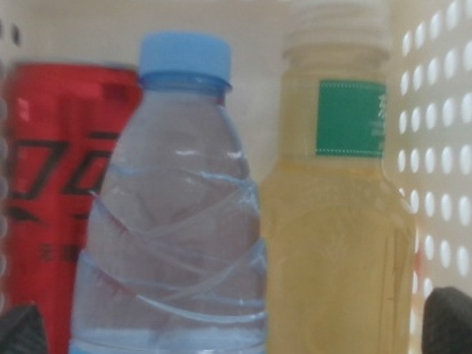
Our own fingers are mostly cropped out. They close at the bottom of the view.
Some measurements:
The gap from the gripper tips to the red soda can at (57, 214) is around 0.137 metres.
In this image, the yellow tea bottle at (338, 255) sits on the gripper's right.
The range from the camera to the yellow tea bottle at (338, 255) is 0.216 metres.
